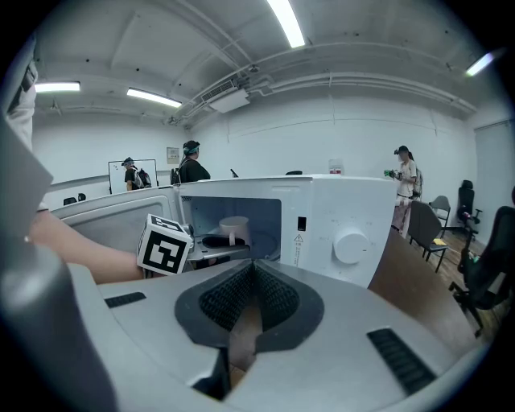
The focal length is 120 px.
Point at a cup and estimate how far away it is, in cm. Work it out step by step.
Pixel: (235, 226)
Opposite edges: (220, 231), (249, 231)
Apparent size = 249 - 220 = 29 px
Actual size ≈ 7.0 cm
Depth = focal length × actual size / apparent size = 120 × 7.0 / 29 = 29.0 cm
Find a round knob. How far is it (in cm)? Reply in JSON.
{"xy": [351, 244], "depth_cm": 10.1}
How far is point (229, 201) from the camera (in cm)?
51.6
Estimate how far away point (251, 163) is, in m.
2.856
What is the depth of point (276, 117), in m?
2.353
